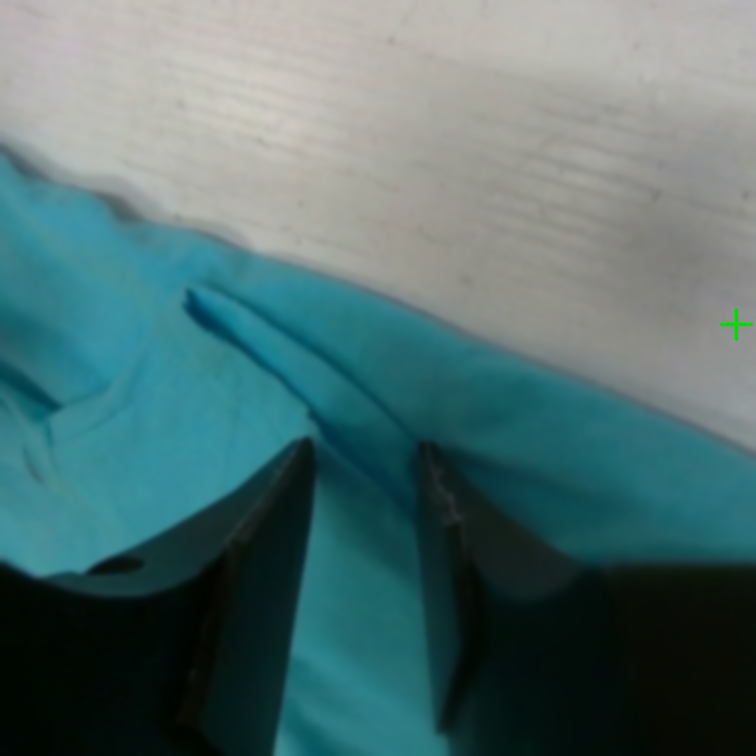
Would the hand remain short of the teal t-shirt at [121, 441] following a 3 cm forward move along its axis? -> no
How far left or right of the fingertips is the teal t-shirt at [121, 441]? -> left by 7.1 cm
